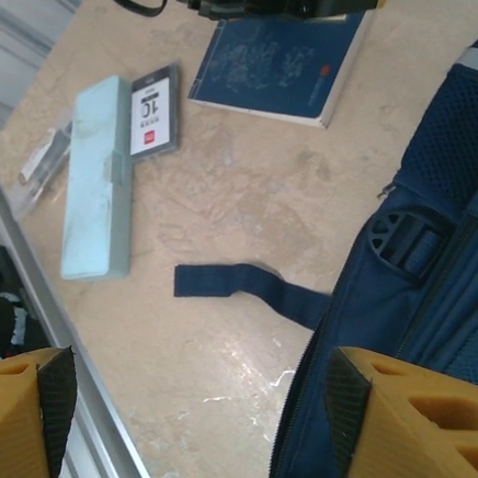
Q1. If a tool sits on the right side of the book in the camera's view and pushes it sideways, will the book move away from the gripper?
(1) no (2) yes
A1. (1) no

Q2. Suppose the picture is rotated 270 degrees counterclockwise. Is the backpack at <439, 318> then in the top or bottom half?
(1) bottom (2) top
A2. (1) bottom

